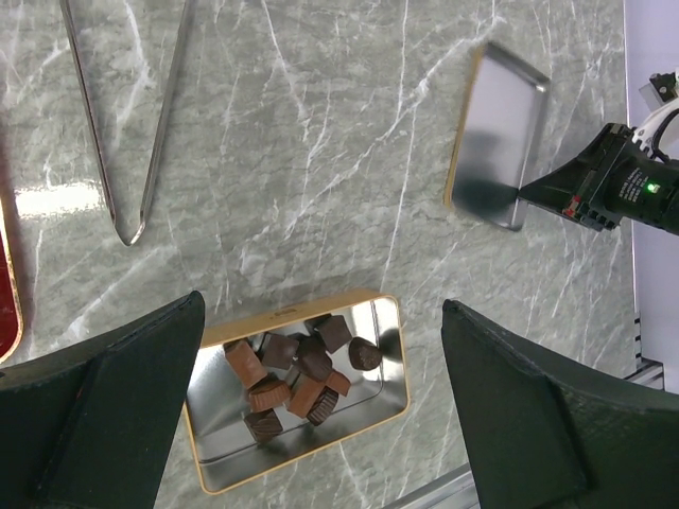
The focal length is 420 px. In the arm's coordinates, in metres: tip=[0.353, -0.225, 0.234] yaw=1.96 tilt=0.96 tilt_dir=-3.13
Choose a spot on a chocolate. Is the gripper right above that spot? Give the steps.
Chocolate: pixel (364, 354)
Going straight down, the gripper lands at: (207, 273)
Offset right in the image ≈ 0.144 m
Offset up in the image ≈ -0.079 m
Image right, in the arm's axes = (cos(yaw), sin(yaw)) = (cos(1.96), sin(1.96)) = (-0.379, 0.925)
Image up, in the arm's axes = (-sin(yaw), cos(yaw)) = (-0.925, -0.379)
Move = offset right · image right + offset up · image up = 0.144 · (-0.379, 0.925) + (-0.079) · (-0.925, -0.379) = (0.018, 0.163) m
New position = tip + move = (0.353, -0.225) + (0.018, 0.163) = (0.371, -0.062) m
Length of the move = √(0.018² + 0.163²) = 0.164 m
Lined up (within 0.02 m)? 0.164 ≥ 0.02, so no
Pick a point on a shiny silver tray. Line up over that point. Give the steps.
Shiny silver tray: pixel (229, 458)
Going straight down, the gripper lands at: (207, 273)
Offset right in the image ≈ 0.020 m
Offset up in the image ≈ -0.162 m
Image right, in the arm's axes = (cos(yaw), sin(yaw)) = (cos(1.96), sin(1.96)) = (-0.379, 0.925)
Image up, in the arm's axes = (-sin(yaw), cos(yaw)) = (-0.925, -0.379)
Move = offset right · image right + offset up · image up = 0.020 · (-0.379, 0.925) + (-0.162) · (-0.925, -0.379) = (0.142, 0.080) m
New position = tip + move = (0.353, -0.225) + (0.142, 0.080) = (0.495, -0.145) m
Length of the move = √(0.142² + 0.080²) = 0.163 m
Lined up before moving (within 0.02 m)? 0.163 ≥ 0.02, so no
